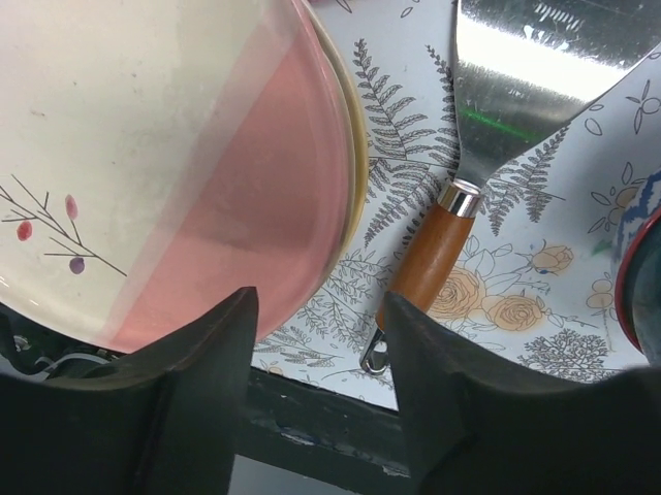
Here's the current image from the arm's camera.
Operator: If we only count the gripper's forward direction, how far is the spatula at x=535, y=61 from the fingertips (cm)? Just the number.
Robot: 7.7
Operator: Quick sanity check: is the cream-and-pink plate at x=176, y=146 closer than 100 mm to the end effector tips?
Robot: yes
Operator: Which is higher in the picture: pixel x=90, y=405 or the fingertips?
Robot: the fingertips
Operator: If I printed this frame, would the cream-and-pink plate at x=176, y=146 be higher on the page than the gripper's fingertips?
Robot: yes
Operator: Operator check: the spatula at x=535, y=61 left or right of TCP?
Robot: right
